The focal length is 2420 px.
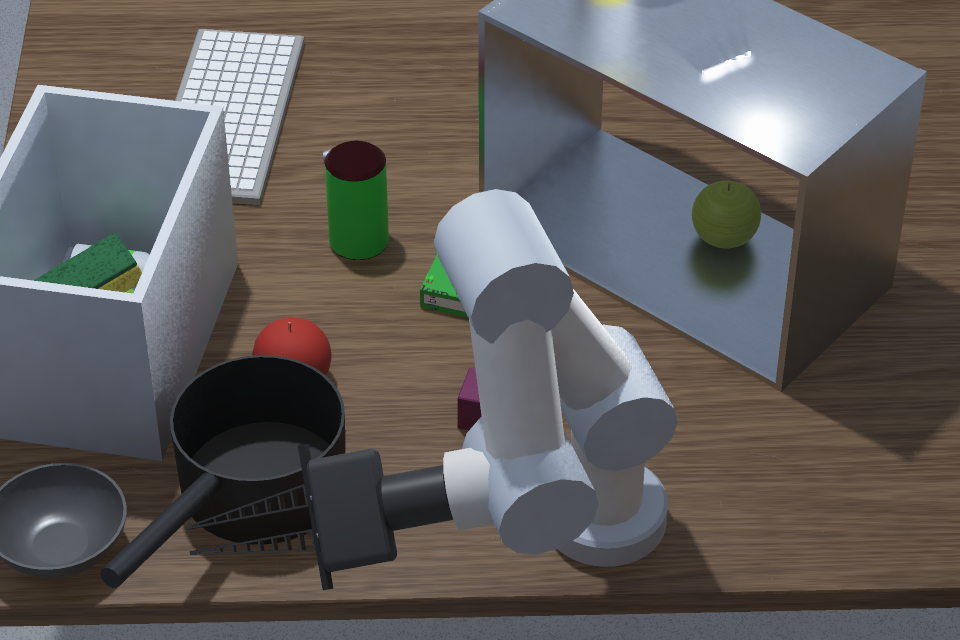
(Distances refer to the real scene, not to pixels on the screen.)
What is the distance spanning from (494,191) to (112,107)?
58.3 centimetres

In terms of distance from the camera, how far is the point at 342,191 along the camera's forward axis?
2592mm

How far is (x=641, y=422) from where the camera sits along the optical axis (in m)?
2.23

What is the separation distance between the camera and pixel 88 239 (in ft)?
8.73

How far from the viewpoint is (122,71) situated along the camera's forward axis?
2904mm

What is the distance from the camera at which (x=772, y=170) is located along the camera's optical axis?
277.1 cm

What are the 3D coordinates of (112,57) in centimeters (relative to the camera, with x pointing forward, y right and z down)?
(292.4, -44.3, -31.7)

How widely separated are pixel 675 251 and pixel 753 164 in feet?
0.61

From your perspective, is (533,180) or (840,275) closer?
(840,275)

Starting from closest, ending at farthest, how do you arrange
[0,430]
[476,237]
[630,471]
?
[476,237] < [630,471] < [0,430]

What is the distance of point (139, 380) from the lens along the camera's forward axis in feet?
7.77

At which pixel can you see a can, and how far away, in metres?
(357, 200), 2.597 metres

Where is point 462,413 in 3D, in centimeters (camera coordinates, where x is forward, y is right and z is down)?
(246.1, -1.8, 9.5)

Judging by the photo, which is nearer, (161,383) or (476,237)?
(476,237)

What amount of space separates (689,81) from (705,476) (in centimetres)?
39.5

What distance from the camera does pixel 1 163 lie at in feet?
8.01

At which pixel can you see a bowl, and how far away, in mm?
(59, 519), 2384 mm

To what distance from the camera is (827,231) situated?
2415 mm

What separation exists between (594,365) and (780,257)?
0.54m
